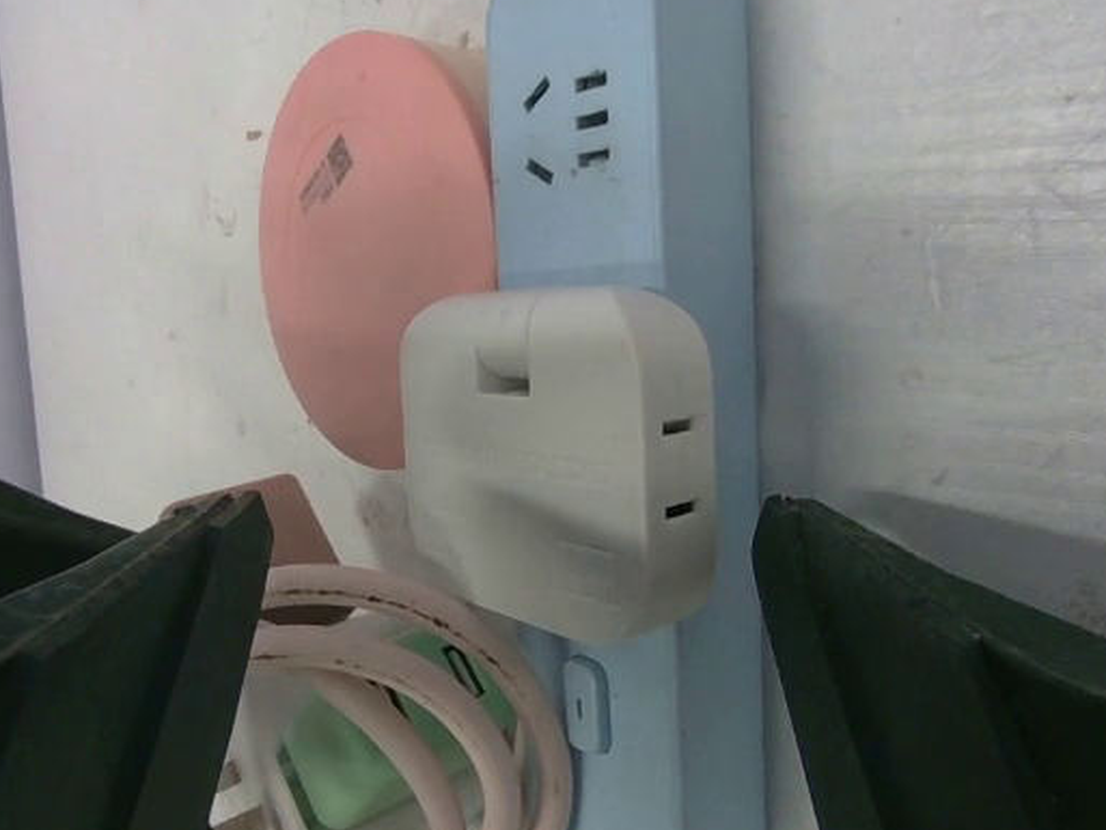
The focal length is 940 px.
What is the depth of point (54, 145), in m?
0.54
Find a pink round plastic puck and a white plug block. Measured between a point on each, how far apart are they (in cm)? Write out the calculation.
Pink round plastic puck: at (378, 233), depth ~ 21.0 cm
White plug block: at (557, 376), depth ~ 14.8 cm
Gap in the image plane ~ 5.0 cm
Depth gap = 21.0 - 14.8 = 6.2 cm
Total distance = sqrt(gap in the image plane**2 + depth gap**2) = sqrt(5.0**2 + 6.2**2) = 8.0 cm
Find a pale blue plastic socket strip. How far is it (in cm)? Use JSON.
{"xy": [619, 39], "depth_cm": 15.2}
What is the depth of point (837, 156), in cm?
15.4
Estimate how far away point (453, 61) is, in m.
0.22
